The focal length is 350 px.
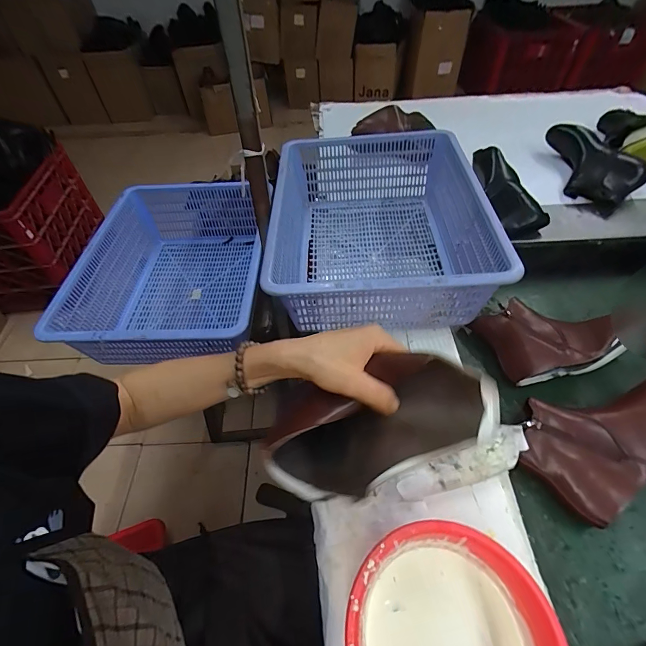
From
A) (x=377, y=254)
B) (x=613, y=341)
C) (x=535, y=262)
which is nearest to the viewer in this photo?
(x=613, y=341)

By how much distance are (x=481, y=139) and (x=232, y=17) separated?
1.151 meters

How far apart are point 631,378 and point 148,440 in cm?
140.3

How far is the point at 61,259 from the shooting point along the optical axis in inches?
64.38

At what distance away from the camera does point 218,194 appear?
88.4 centimetres

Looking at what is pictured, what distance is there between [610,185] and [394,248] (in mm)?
557

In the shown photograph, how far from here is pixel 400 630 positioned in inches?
14.25

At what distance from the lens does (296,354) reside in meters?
0.335

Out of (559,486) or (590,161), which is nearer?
(559,486)

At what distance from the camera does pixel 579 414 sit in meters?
0.515

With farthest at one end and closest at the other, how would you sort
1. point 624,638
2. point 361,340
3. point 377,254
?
1. point 377,254
2. point 624,638
3. point 361,340

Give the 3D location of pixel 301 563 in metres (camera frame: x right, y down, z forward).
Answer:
(-0.029, 0.323, 0.472)

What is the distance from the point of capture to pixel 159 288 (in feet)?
2.786

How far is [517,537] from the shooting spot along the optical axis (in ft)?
1.382

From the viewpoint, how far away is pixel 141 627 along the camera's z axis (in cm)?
22.6

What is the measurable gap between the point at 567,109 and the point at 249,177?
1243 millimetres

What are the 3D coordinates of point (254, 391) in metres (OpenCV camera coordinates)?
(-0.075, 0.075, 0.383)

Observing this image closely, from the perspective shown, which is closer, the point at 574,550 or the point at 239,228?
the point at 574,550

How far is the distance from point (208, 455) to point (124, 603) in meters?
1.128

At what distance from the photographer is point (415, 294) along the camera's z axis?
0.521 m

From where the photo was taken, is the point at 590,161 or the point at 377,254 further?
the point at 590,161

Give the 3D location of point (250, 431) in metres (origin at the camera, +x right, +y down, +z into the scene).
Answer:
(-0.265, 0.396, 1.280)

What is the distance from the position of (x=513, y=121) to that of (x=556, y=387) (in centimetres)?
109.4
